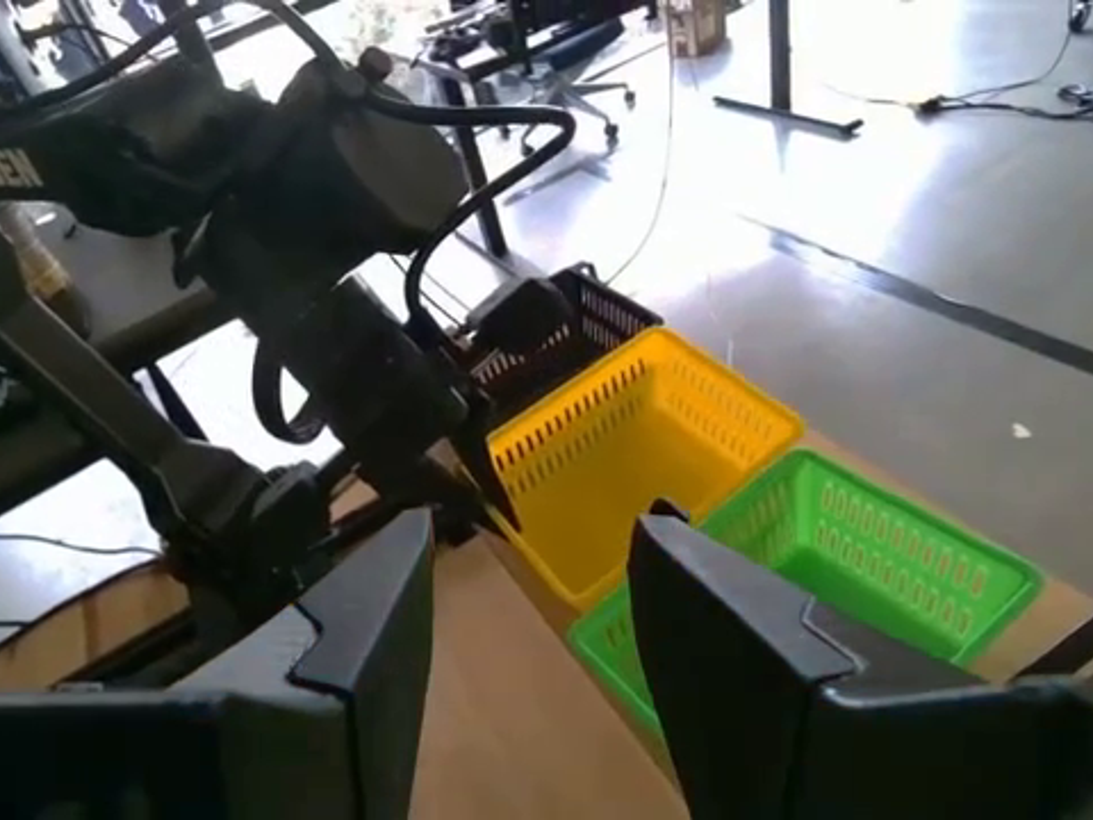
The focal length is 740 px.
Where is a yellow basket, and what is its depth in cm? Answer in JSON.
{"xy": [659, 429], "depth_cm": 48.3}
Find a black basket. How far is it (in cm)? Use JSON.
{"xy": [515, 376], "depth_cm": 59.7}
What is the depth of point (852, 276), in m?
2.233
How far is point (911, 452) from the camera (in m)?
1.671
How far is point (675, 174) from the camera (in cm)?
309.0
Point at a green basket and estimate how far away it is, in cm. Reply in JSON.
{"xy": [911, 572], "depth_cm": 33.0}
